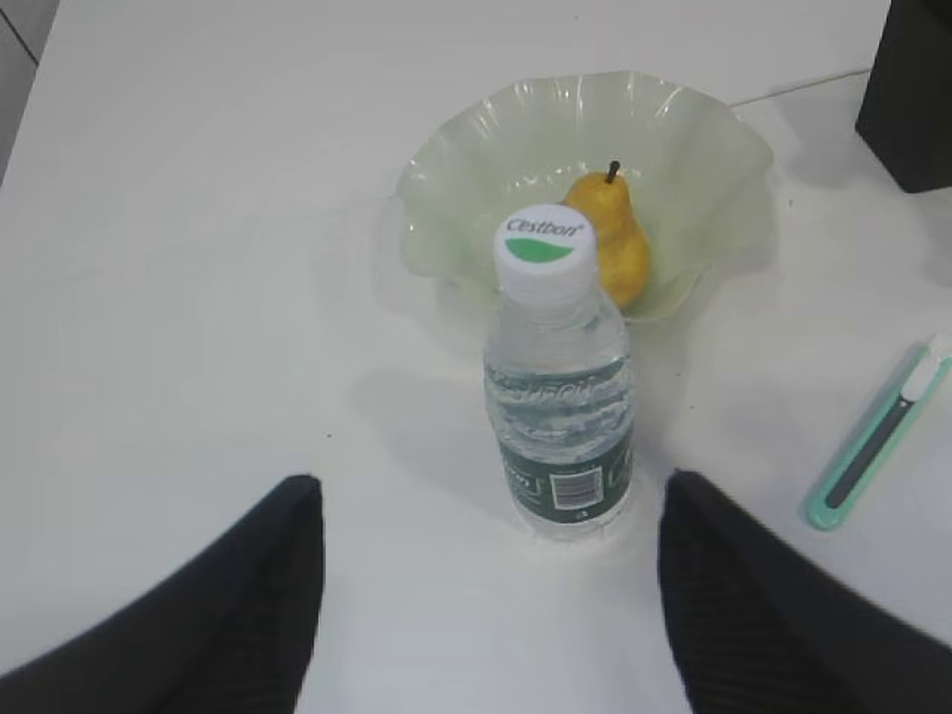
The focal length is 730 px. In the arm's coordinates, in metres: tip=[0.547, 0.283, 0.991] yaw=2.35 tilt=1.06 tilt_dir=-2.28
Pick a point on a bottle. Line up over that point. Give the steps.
Bottle: at (561, 402)
Where the gripper would land: below the picture
Offset right in the picture ≈ 0.014 m
Offset up in the picture ≈ 0.093 m
Picture right, in the arm's axes = (cos(yaw), sin(yaw)) = (cos(2.35), sin(2.35)) = (-0.703, 0.711)
Picture up, in the arm's axes = (-sin(yaw), cos(yaw)) = (-0.711, -0.703)
Move = offset right × picture right + offset up × picture up = 0.014 × (-0.703, 0.711) + 0.093 × (-0.711, -0.703) = (-0.076, -0.055) m
Target = tip + move = (0.547, 0.283) + (-0.076, -0.055) = (0.471, 0.228) m
Length of the move = √((-0.076)² + (-0.055)²) = 0.094 m
Lined up before moving (within 0.02 m)? 0.094 ≥ 0.02, so no
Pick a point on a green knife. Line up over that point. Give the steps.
Green knife: at (876, 445)
Where the gripper would land: below the picture
Offset right in the picture ≈ 0.160 m
Offset up in the picture ≈ 0.130 m
Picture right, in the arm's axes = (cos(yaw), sin(yaw)) = (cos(2.35), sin(2.35)) = (-0.703, 0.711)
Picture up, in the arm's axes = (-sin(yaw), cos(yaw)) = (-0.711, -0.703)
Move = offset right × picture right + offset up × picture up = 0.160 × (-0.703, 0.711) + 0.130 × (-0.711, -0.703) = (-0.205, 0.022) m
Target = tip + move = (0.547, 0.283) + (-0.205, 0.022) = (0.342, 0.305) m
Length of the move = √((-0.205)² + 0.022²) = 0.206 m
Lined up before moving (within 0.02 m)? 0.206 ≥ 0.02, so no
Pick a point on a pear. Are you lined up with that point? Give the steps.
Pear: at (616, 246)
Where the gripper would land: below the picture
Offset right in the picture ≈ 0.048 m
Offset up in the picture ≈ 0.229 m
Picture right, in the arm's axes = (cos(yaw), sin(yaw)) = (cos(2.35), sin(2.35)) = (-0.703, 0.711)
Picture up, in the arm's axes = (-sin(yaw), cos(yaw)) = (-0.711, -0.703)
Move = offset right × picture right + offset up × picture up = 0.048 × (-0.703, 0.711) + 0.229 × (-0.711, -0.703) = (-0.197, -0.127) m
Target = tip + move = (0.547, 0.283) + (-0.197, -0.127) = (0.350, 0.156) m
Length of the move = √((-0.197)² + (-0.127)²) = 0.234 m
Lined up (within 0.02 m)? 0.234 ≥ 0.02, so no
